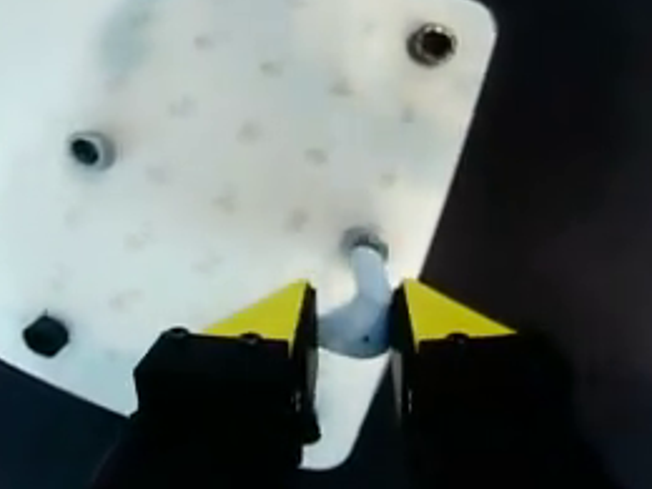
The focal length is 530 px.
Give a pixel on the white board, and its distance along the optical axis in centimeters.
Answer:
(262, 76), 13.9 centimeters

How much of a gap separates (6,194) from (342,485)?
14.3cm

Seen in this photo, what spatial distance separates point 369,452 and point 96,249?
10.9cm

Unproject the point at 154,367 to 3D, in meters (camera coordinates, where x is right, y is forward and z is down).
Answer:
(-0.033, 0.099, 0.025)

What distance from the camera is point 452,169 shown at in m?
0.149

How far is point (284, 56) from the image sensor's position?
13.8 centimetres

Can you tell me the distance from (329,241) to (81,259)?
7.3cm

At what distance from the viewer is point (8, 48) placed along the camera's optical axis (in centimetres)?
13.1

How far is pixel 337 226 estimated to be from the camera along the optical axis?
0.487 ft

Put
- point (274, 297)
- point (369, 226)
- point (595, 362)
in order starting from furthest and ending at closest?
1. point (595, 362)
2. point (369, 226)
3. point (274, 297)

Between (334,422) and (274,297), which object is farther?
(334,422)

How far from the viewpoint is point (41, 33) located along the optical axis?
0.131 m

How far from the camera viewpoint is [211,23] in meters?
0.135

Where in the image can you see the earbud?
(364, 312)

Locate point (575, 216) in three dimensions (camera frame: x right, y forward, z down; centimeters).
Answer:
(8.2, 16.3, -0.6)

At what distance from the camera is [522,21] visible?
148 millimetres

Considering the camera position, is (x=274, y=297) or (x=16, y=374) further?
(x=16, y=374)

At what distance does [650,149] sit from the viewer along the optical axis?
16.2cm

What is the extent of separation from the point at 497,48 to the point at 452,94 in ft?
0.078
